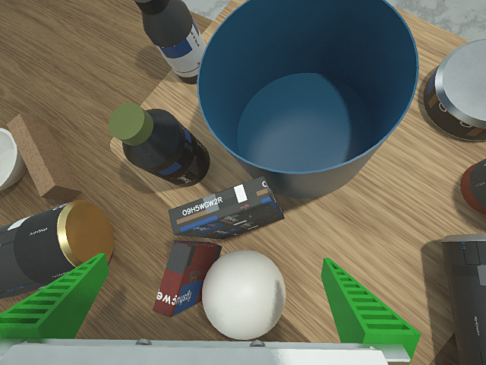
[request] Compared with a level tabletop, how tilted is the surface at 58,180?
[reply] about 89 deg
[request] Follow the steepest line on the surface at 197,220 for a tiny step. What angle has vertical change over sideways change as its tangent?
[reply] about 1 deg
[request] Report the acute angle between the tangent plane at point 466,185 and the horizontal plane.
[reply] about 89 deg
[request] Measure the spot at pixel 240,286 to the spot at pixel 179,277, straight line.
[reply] about 0.045 meters
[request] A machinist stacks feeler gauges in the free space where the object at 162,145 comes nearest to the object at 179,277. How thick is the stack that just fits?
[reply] about 0.064 meters
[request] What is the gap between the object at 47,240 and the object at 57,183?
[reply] about 0.019 meters
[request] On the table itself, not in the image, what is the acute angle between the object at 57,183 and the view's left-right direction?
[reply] about 53 deg
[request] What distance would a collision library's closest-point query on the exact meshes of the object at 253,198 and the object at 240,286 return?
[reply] about 0.017 meters
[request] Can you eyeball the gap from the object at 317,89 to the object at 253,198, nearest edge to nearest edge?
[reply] about 0.005 meters
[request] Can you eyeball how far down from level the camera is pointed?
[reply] about 72 deg
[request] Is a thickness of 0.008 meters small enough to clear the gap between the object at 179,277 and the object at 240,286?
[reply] no
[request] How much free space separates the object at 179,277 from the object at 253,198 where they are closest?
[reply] about 0.007 meters
